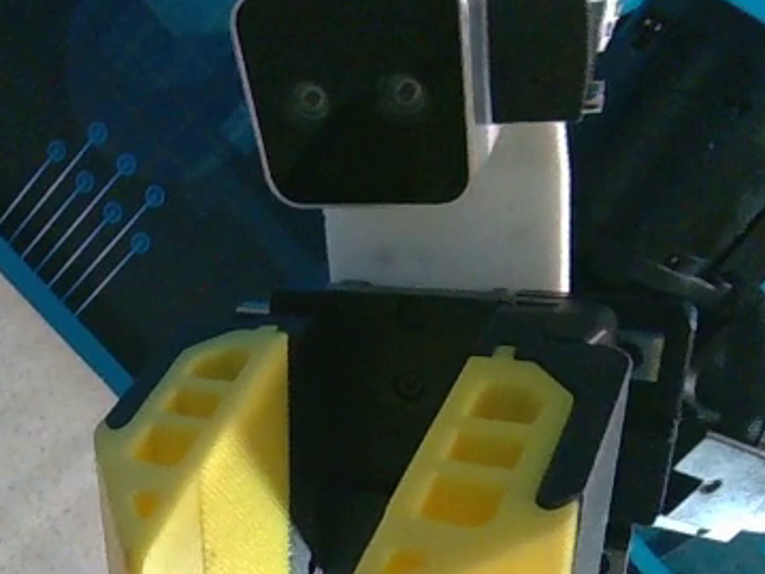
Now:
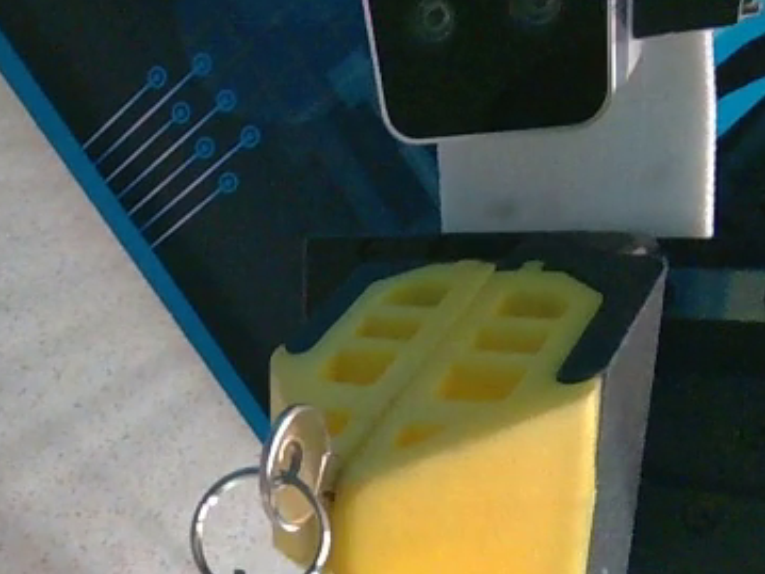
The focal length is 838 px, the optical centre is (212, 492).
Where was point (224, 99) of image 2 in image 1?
[124, 163]
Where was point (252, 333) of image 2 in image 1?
hidden
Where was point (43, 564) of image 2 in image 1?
out of view
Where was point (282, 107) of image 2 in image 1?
[181, 164]
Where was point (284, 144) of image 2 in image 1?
[189, 198]
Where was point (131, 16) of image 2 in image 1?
[23, 96]
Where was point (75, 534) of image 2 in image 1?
out of view
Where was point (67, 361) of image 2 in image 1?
out of view
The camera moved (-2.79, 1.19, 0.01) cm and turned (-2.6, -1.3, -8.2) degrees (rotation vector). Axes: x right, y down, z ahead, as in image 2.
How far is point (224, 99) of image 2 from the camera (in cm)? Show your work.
Same point in image 1: (124, 163)
Lens distortion: small
Corrected for the turn = (124, 163) rotated by (2.6, 1.3, 8.2) degrees = (193, 111)
Parallax in x = 193 − 224 = -31 px
Pixels from centre = 193 − 212 = -19 px
Depth = (focal length × move right − pixels from centre × move ahead) ÷ parallax = (838 × (-2.79) − (-19) × 0.01) ÷ (-31) = (-2338.02 − (-0.19)) ÷ (-31) = -2337.83 ÷ (-31) = 75.4 cm
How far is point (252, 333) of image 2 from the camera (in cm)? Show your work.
Same point in image 1: hidden, so can't triangulate
Depth ≈ 82.1 cm
